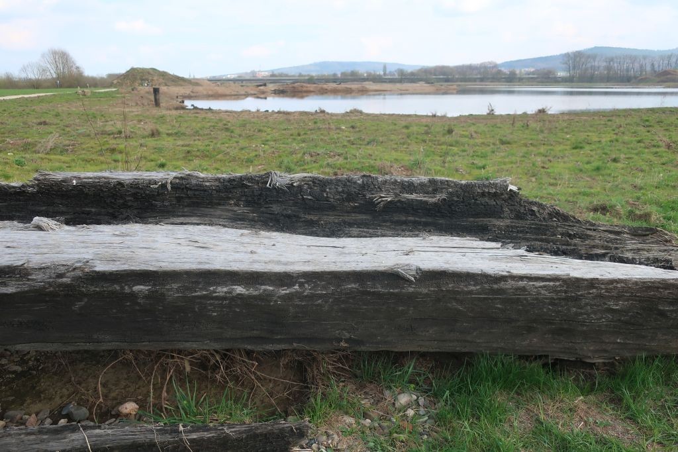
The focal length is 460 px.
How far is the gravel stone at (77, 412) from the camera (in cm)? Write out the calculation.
Edge pixels: (68, 413), (89, 413)
Real span ≈ 10.1 cm
Apparent span = 89 - 68 = 21 px
Depth = focal length · real span / apparent span = 460 · 10.1 / 21 = 221.2 cm
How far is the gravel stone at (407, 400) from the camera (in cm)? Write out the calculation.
Edge pixels: (395, 401), (416, 398)
Real span ≈ 11.5 cm
Apparent span = √((416 - 395)² + (401 - 398)²) = 21 px
Depth = focal length · real span / apparent span = 460 · 11.5 / 21 = 251.9 cm
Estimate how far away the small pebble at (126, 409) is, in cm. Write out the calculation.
Edge pixels: (117, 408), (139, 408)
Real span ≈ 10.6 cm
Apparent span = 139 - 117 = 22 px
Depth = focal length · real span / apparent span = 460 · 10.6 / 22 = 221.6 cm
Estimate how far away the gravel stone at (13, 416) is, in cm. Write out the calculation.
Edge pixels: (2, 415), (23, 415)
Real span ≈ 10.2 cm
Apparent span = 23 - 2 = 21 px
Depth = focal length · real span / apparent span = 460 · 10.2 / 21 = 223.4 cm
